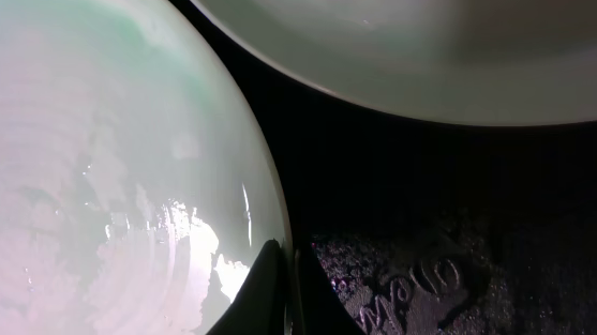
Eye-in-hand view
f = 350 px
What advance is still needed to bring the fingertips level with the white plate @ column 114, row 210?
0.019 m.
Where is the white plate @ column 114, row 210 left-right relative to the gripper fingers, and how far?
0.053 m left.
